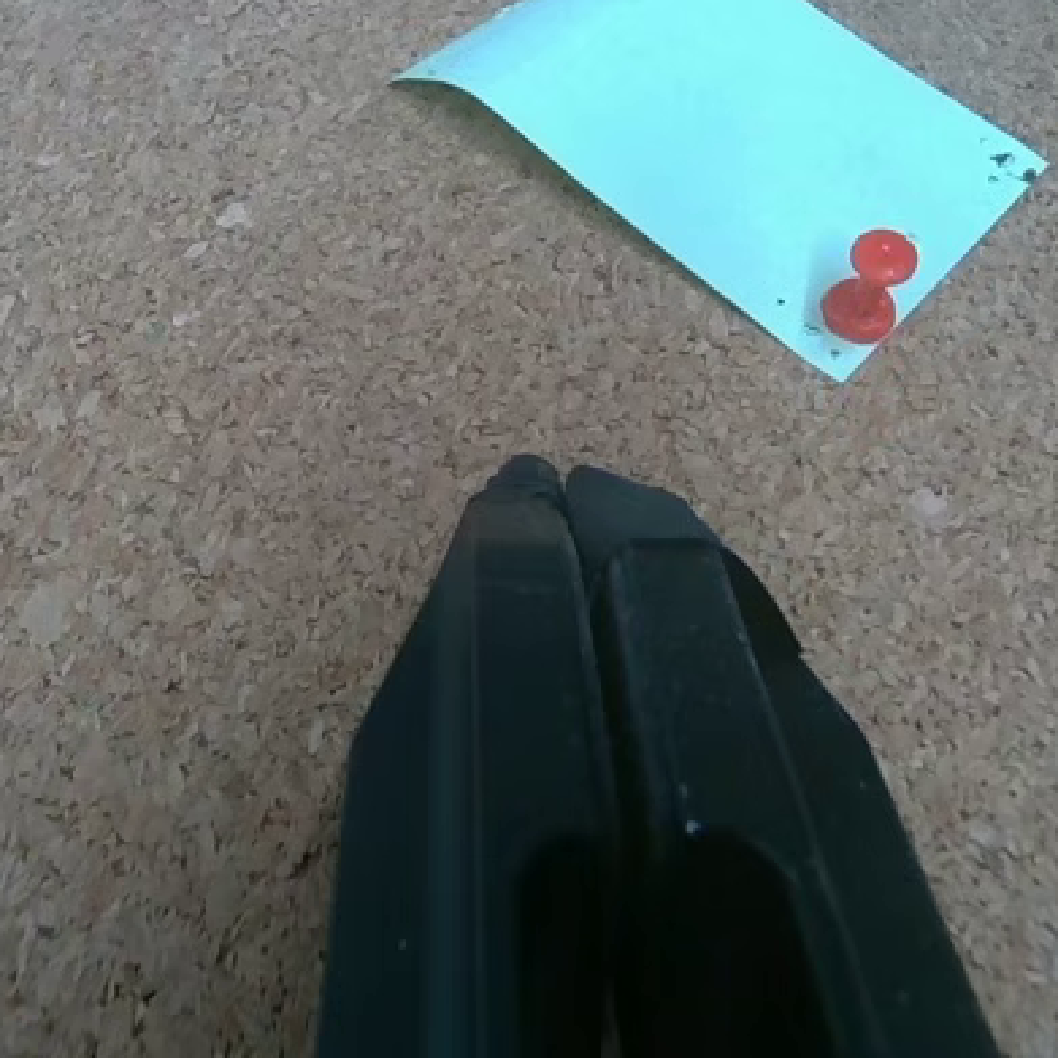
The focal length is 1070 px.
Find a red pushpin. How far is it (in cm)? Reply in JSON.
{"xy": [869, 288], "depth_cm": 11.7}
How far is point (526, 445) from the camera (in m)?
0.112
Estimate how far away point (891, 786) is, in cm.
9.2
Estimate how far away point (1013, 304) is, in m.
0.125
